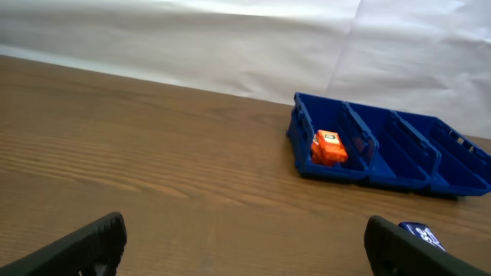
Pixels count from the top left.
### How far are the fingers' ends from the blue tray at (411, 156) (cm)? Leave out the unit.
42.8

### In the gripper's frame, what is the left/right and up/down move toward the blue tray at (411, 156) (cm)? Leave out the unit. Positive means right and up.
[26.8, -13.7]

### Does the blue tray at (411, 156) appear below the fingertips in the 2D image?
no

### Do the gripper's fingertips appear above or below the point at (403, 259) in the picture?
above

